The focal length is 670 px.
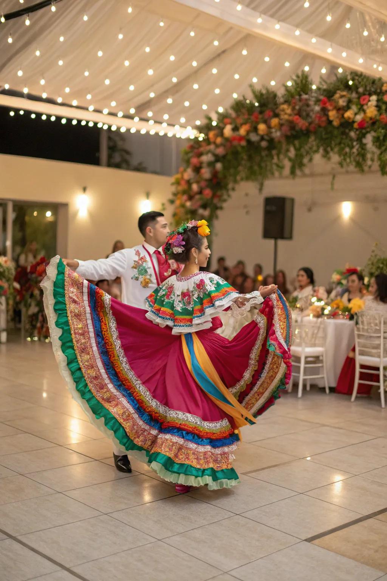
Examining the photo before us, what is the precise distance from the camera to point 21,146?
1120cm

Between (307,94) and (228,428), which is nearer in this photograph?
(228,428)

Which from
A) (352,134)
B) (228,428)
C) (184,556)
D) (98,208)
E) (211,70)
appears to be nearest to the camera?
(184,556)

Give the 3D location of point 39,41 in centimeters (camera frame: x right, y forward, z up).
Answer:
(-182, 795, 295)

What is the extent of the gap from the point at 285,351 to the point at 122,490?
1.19 metres

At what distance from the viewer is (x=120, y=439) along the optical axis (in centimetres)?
372

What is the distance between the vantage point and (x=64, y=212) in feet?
39.3

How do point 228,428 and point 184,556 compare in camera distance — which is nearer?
point 184,556

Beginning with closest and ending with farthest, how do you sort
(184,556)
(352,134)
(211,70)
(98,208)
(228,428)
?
(184,556) → (228,428) → (352,134) → (211,70) → (98,208)

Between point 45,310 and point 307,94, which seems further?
point 307,94

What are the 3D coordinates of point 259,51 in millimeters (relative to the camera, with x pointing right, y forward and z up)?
(873, 8836, 3140)

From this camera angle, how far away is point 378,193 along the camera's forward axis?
38.7ft

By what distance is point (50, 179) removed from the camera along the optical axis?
37.9 feet

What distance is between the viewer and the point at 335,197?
40.9 ft

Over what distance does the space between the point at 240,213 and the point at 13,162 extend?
5106 millimetres

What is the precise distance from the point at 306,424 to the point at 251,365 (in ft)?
5.86

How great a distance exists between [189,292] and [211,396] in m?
0.60

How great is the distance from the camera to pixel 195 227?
3.86 metres

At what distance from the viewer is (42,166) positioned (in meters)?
11.4

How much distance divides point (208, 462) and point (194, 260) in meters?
1.12

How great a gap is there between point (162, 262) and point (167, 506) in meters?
1.59

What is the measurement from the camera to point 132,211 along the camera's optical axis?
1297cm

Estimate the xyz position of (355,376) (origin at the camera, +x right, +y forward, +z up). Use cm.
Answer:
(162, 675, -87)
